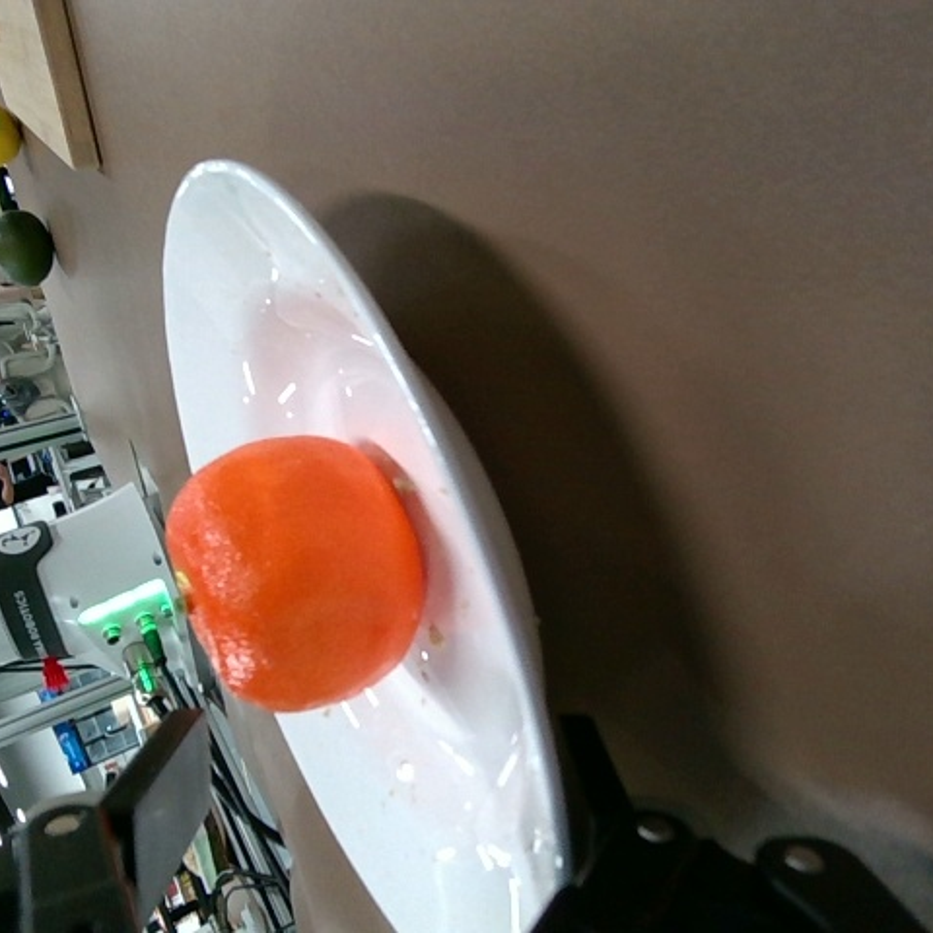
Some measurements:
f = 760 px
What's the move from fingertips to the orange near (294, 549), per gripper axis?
2.1 centimetres left, 4.1 centimetres up, 1.2 centimetres forward.
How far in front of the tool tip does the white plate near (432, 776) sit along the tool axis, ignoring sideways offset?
4.9 centimetres.
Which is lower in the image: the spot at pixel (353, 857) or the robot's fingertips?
The spot at pixel (353, 857).
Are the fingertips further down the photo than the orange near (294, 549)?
Yes.
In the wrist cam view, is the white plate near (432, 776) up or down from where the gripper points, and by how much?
3.5 centimetres down.
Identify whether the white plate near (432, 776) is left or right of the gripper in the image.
Right.
